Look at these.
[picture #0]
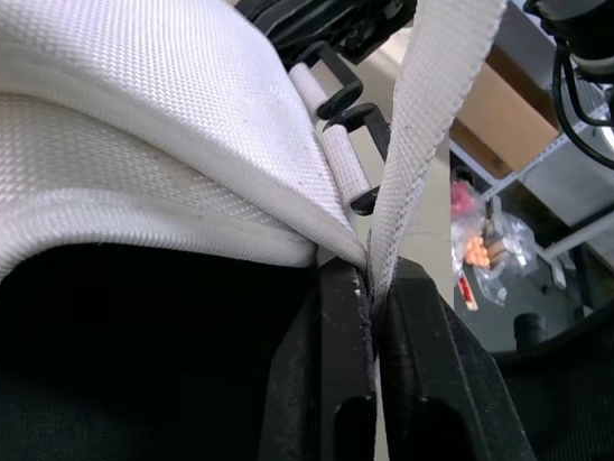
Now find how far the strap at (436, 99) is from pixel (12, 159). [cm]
~6.2 centimetres

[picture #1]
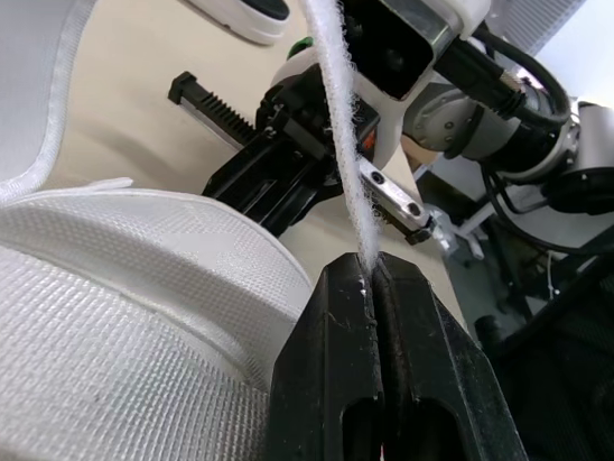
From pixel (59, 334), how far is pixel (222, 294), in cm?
~3.2 centimetres

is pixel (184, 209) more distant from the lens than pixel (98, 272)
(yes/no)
yes

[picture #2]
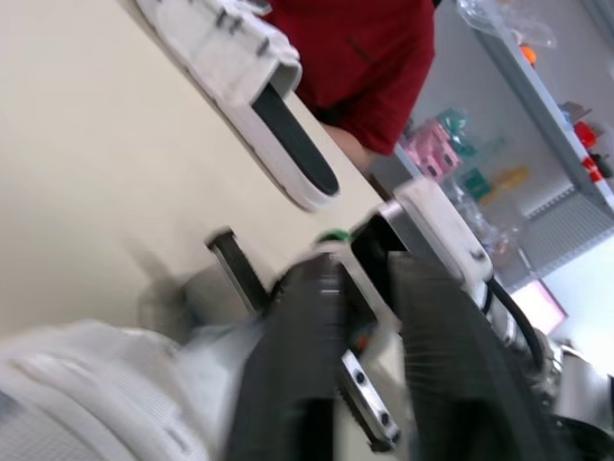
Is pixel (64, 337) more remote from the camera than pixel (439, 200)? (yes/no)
no

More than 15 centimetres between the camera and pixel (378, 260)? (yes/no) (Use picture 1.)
no

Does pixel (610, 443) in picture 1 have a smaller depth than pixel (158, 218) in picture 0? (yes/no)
no

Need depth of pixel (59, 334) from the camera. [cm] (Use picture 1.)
~6.8 centimetres

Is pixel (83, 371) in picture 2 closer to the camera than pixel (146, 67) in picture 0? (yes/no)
no

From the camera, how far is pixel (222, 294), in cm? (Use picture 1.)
~9.3 centimetres

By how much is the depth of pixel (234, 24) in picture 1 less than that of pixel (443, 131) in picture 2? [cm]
108.0 centimetres

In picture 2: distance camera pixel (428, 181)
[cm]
~17.2 centimetres

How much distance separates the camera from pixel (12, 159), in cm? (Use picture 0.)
~6.6 centimetres

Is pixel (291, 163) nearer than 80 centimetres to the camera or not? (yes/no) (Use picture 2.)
yes

